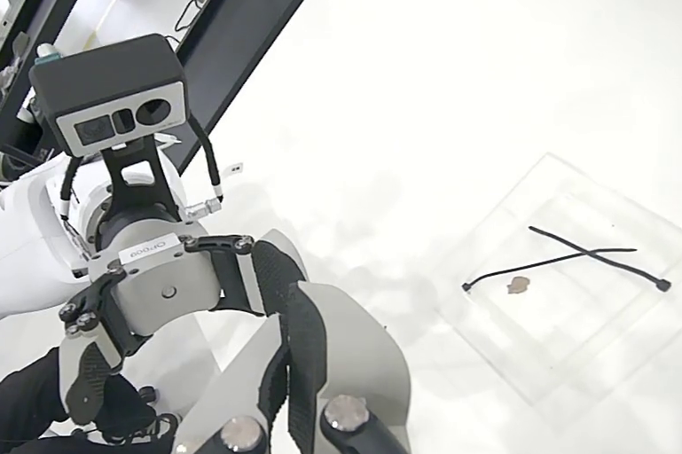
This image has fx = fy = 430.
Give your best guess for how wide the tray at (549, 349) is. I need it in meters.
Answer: around 0.127 m
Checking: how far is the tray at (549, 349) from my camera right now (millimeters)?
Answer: around 252 mm
